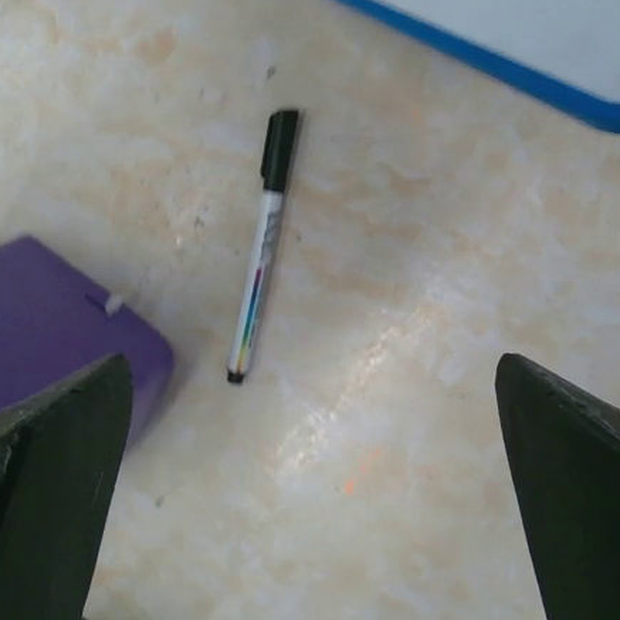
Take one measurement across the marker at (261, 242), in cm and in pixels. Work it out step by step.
True span ≈ 14.0 cm
Endpoints: (236, 383), (286, 110)
Apparent span = √((286 − 236)² + (383 − 110)²) = 278 px
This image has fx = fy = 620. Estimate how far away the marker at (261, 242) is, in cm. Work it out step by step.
Depth = focal length × true span ÷ apparent span = 620 × 14.0 ÷ 278 = 31.2 cm
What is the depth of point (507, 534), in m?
0.335
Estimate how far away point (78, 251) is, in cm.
31.8
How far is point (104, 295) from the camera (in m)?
0.316
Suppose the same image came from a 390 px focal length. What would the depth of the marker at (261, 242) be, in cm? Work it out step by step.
Depth = focal length × true span ÷ apparent span = 390 × 14.0 ÷ 278 = 19.6 cm
